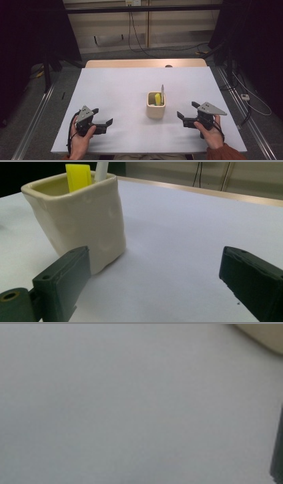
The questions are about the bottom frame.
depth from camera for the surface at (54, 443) 176 mm
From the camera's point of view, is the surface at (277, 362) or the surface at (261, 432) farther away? the surface at (277, 362)
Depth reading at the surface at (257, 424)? 214 mm
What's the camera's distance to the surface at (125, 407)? 203 mm
